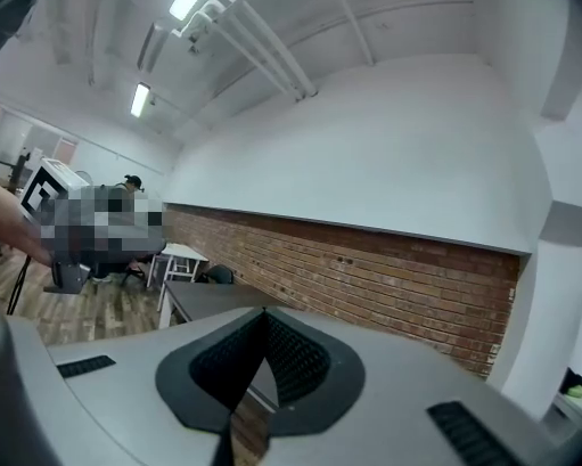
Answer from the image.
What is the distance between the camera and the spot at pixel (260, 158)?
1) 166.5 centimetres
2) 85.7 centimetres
1) 166.5 centimetres
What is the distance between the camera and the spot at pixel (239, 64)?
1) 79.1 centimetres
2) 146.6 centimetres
2) 146.6 centimetres
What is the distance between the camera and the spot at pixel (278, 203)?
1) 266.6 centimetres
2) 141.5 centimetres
2) 141.5 centimetres
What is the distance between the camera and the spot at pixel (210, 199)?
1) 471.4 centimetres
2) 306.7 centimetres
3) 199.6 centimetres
3) 199.6 centimetres
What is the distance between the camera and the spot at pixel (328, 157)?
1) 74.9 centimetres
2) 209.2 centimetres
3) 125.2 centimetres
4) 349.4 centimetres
3) 125.2 centimetres
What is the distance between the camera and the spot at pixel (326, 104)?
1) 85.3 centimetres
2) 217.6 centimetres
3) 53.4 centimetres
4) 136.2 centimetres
4) 136.2 centimetres
